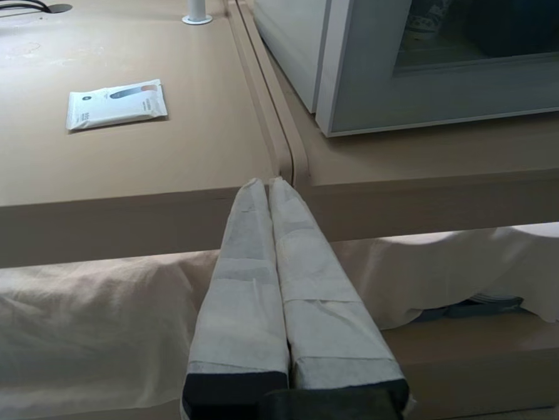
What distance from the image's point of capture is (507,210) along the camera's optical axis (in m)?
0.529

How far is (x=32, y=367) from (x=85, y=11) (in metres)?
0.704

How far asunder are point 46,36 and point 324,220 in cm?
60.7

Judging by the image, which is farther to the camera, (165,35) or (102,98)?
(165,35)

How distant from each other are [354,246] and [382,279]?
8.1 centimetres

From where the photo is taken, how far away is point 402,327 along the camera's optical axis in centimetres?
89.0

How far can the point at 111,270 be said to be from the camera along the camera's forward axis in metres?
0.690

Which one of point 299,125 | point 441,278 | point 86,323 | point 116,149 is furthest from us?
point 441,278

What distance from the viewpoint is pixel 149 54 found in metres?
0.642

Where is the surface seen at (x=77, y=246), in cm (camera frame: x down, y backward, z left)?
(4.0, -42.6, 22.5)

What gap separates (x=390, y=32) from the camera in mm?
412

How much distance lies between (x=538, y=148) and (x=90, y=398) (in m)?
0.810

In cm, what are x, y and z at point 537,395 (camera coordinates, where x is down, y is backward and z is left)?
(46.6, -109.3, -63.9)

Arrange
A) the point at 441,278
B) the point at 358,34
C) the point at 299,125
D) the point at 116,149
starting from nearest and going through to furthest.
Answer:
the point at 358,34
the point at 116,149
the point at 299,125
the point at 441,278

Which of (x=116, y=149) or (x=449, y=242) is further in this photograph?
(x=449, y=242)

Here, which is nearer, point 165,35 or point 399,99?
point 399,99

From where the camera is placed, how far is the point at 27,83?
0.554 metres

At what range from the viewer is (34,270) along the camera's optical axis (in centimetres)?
68.5

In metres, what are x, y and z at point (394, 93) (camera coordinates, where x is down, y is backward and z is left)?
(-0.126, -0.461, -0.122)

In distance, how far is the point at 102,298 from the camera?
681mm

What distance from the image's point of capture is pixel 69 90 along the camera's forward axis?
0.544 metres

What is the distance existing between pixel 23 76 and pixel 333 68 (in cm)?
46.3

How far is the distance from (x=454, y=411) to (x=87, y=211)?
3.514 feet
